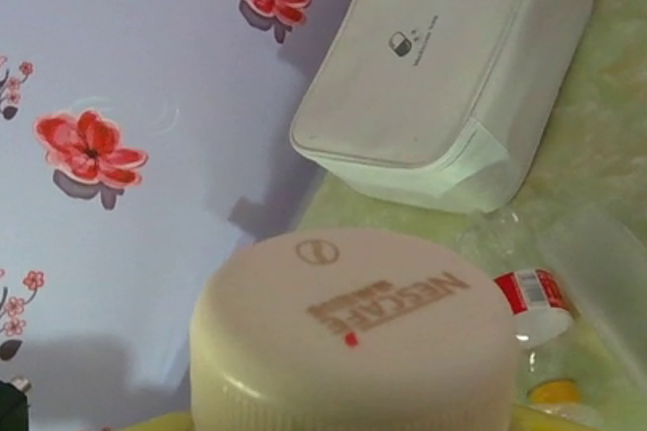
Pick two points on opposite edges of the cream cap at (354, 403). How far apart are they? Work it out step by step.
Actual size ≈ 3.7 cm
Opposite edges: (191, 400), (513, 406)
Size in pixels = √((513 − 191)² + (406 − 400)²) = 322 px
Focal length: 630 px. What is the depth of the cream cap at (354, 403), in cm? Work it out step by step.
Distance = focal length × actual size / size in pixels = 630 × 3.7 / 322 = 7.2 cm
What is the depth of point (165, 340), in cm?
73.5
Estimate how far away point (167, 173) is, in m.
0.70
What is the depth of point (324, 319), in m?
0.07
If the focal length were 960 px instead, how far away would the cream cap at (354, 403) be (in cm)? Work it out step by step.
Distance = focal length × actual size / size in pixels = 960 × 3.7 / 322 = 11.0 cm
